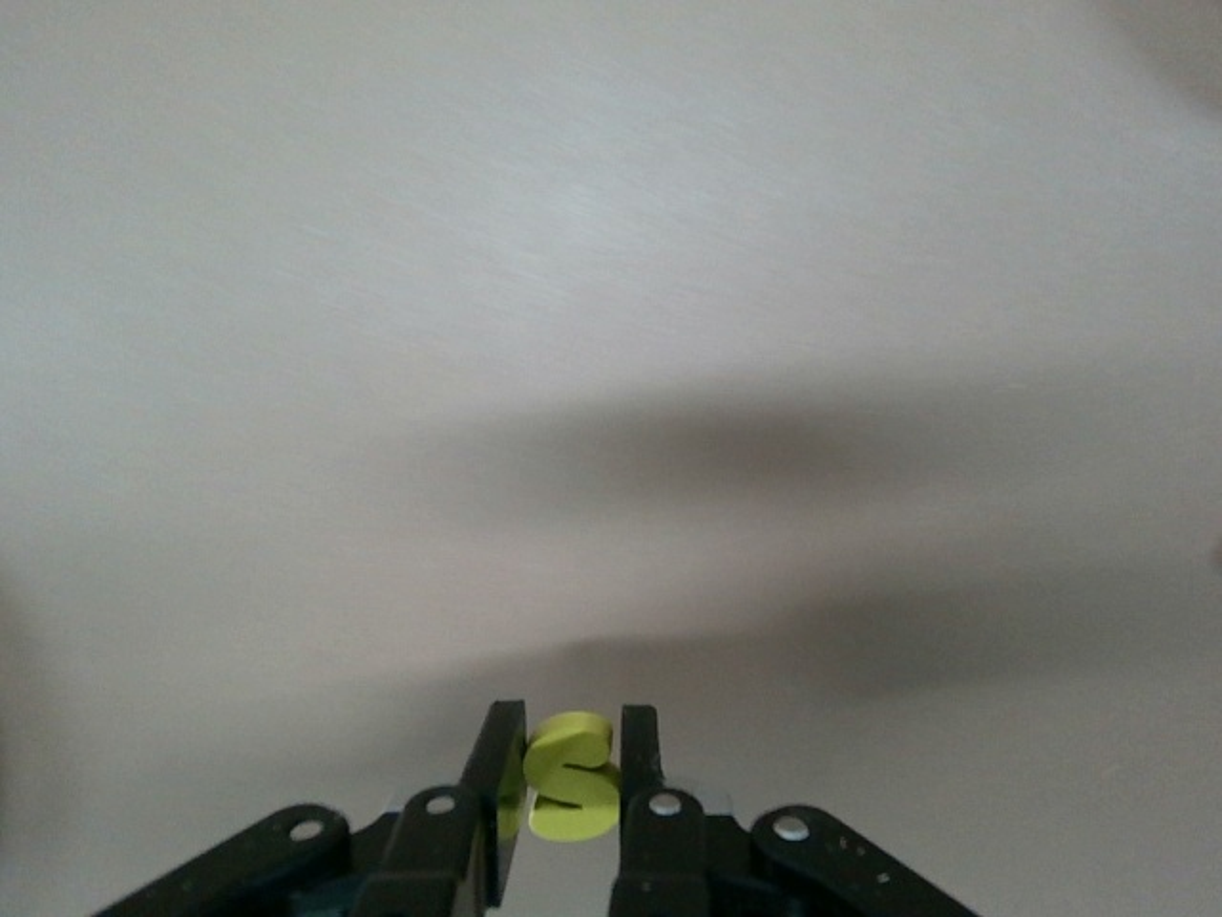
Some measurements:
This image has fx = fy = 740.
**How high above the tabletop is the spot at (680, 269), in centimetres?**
0.0 cm.

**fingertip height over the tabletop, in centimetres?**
4.6 cm.

